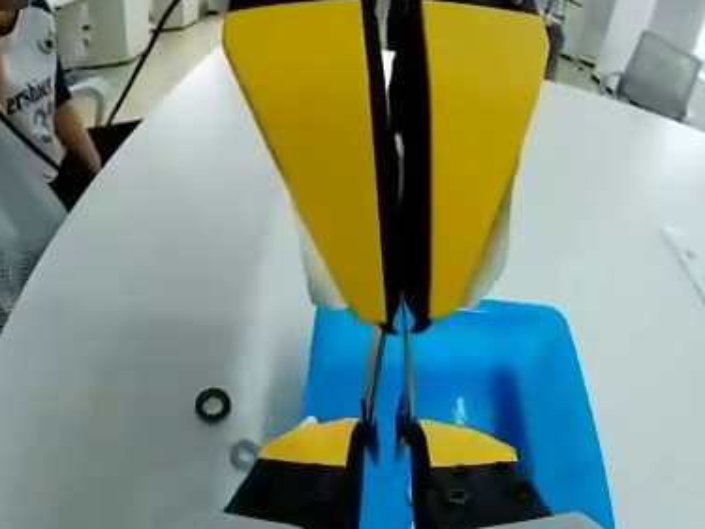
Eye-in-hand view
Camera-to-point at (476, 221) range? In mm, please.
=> 59 millimeters
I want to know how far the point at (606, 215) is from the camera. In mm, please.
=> 339 millimeters
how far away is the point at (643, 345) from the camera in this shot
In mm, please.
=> 229 millimeters
